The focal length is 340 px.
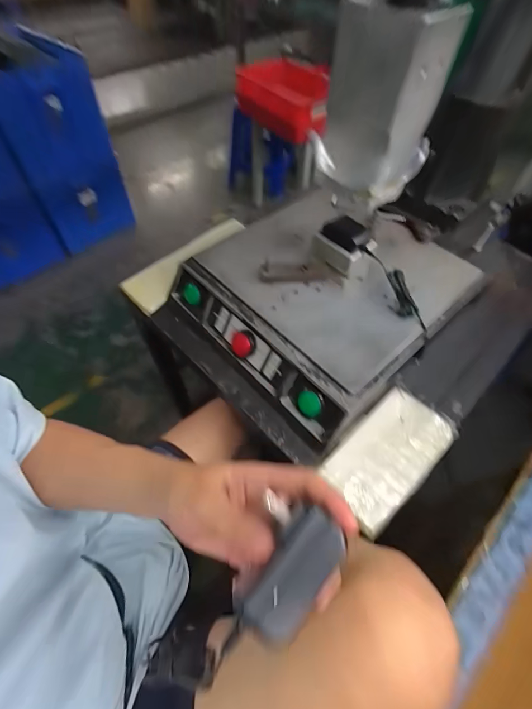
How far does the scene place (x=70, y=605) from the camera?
29.6 centimetres

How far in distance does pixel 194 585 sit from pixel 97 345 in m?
1.154

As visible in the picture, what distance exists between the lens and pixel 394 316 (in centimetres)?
50.6

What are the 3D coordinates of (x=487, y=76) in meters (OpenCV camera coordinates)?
(0.322, -0.405, 0.489)

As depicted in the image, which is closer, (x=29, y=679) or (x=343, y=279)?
(x=29, y=679)

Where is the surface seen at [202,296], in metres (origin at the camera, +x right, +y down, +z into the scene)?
(-0.110, -0.100, 0.578)

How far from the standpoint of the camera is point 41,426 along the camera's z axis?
361mm

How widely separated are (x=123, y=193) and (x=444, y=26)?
177.5cm

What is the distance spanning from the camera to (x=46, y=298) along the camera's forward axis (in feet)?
4.690

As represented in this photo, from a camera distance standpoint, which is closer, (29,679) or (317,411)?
(29,679)

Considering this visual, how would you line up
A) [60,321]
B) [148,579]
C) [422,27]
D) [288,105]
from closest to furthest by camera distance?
[422,27] < [148,579] < [288,105] < [60,321]

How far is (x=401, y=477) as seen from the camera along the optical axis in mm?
448

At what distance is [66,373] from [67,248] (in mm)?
701

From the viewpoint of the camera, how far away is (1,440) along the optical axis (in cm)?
31.0

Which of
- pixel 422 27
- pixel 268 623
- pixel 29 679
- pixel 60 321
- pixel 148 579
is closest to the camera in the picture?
pixel 268 623

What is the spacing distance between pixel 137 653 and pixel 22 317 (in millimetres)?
1392

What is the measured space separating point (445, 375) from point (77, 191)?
1701mm

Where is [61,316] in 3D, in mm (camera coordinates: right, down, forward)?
(-858, -160, 1406)

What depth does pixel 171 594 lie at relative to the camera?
0.424 m

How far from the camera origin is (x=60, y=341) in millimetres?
1356

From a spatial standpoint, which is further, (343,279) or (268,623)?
(343,279)

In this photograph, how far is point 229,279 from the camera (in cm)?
56.6

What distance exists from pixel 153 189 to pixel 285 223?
7.421ft
